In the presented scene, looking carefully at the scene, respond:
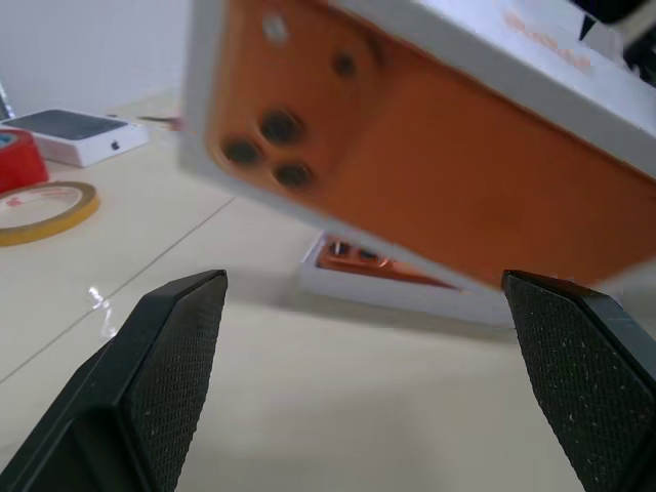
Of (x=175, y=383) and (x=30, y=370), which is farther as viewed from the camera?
(x=30, y=370)

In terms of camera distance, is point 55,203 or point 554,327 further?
point 55,203

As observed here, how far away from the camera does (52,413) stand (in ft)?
0.18

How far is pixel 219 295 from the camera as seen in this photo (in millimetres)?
100

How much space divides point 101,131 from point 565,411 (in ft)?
1.83

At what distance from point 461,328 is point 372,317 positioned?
0.05 meters

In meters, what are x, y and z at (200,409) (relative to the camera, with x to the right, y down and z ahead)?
(-0.027, 0.034, 0.084)

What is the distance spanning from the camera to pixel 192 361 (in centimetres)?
7.9

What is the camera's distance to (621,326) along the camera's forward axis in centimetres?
6.7

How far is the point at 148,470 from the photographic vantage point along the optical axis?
0.203 ft

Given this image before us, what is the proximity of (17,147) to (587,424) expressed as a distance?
51.5 cm

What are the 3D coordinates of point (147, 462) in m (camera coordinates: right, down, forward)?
(-0.028, 0.033, 0.061)

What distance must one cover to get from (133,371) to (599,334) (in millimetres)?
75

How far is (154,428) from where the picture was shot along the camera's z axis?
6.3cm

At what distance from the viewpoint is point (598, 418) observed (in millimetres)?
67

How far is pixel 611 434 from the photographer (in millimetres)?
63

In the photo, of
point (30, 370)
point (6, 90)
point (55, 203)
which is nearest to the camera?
point (30, 370)

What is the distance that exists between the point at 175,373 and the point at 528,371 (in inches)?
2.96

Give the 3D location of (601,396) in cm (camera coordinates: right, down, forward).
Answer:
(4.5, 2.5, 6.6)

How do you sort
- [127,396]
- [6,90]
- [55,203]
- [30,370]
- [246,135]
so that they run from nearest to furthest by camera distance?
1. [127,396]
2. [246,135]
3. [30,370]
4. [55,203]
5. [6,90]

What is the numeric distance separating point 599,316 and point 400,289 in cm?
17.3

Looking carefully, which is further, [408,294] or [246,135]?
[408,294]

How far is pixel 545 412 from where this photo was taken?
8.3 cm
